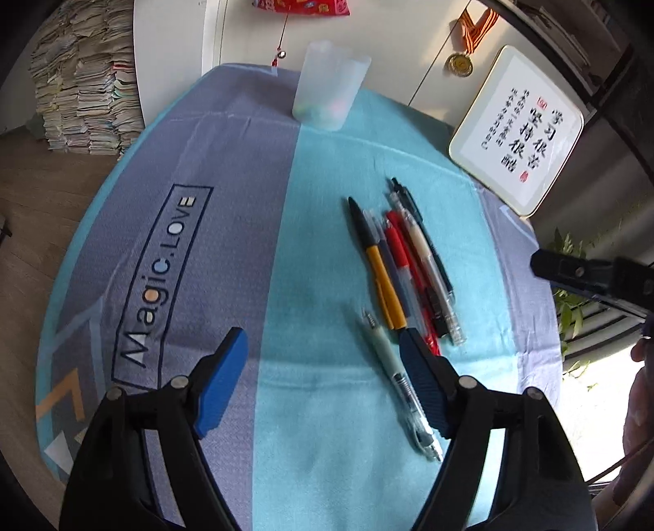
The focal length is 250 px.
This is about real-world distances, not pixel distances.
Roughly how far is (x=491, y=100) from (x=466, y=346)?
337 mm

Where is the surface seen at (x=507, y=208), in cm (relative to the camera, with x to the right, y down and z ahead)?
(28.1, -9.1, 31.5)

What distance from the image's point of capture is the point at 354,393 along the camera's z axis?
150mm

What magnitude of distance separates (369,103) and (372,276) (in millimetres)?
298

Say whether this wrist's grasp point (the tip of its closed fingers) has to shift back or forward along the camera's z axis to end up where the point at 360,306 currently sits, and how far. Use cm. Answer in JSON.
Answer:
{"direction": "forward", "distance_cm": 4.9}

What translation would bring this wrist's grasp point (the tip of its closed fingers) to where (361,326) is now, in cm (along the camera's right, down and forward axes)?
(2.4, 0.8, 4.2)

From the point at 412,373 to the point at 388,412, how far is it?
75 mm

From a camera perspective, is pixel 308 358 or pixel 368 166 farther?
pixel 368 166

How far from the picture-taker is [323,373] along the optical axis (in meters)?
0.151

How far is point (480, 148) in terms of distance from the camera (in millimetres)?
291

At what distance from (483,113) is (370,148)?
194mm

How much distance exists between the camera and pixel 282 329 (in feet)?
0.514

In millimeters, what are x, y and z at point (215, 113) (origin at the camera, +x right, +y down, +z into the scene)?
(-130, -176, 227)

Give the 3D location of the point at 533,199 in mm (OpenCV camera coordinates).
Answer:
(339, -111, 300)

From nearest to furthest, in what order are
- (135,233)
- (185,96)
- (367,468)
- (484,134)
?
(367,468) → (135,233) → (185,96) → (484,134)

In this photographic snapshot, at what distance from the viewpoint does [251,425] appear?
0.124 metres

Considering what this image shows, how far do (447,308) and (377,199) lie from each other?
4.73 inches

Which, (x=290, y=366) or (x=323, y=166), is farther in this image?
(x=323, y=166)

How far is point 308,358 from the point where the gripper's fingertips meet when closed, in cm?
3.5

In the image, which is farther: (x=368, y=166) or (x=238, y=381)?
(x=368, y=166)

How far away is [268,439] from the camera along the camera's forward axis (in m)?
0.123

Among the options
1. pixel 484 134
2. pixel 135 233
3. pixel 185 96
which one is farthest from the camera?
pixel 484 134

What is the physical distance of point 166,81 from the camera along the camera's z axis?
42.6 cm

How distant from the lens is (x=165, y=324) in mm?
133

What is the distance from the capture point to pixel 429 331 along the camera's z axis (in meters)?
0.181

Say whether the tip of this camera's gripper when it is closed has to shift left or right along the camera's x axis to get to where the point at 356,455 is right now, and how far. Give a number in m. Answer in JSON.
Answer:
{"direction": "right", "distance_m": 0.019}

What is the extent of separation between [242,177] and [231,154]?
0.112 feet
